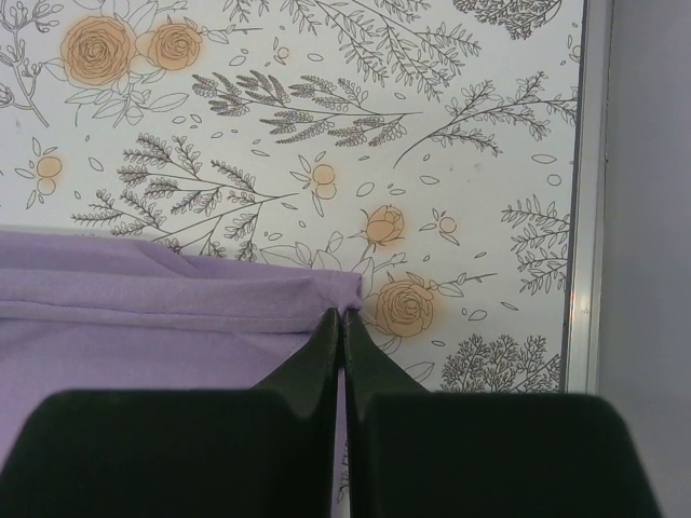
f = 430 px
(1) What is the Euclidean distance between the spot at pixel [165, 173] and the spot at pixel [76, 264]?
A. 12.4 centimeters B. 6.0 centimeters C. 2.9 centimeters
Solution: B. 6.0 centimeters
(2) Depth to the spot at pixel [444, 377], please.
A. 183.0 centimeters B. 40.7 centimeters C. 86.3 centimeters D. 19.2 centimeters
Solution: D. 19.2 centimeters
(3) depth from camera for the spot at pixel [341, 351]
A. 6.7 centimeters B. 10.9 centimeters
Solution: B. 10.9 centimeters
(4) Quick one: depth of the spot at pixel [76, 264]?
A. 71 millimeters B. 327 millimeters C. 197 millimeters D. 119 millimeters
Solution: C. 197 millimeters
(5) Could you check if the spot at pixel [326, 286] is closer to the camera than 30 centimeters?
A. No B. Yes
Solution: B. Yes
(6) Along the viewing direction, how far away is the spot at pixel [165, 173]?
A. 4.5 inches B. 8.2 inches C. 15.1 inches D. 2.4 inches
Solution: B. 8.2 inches
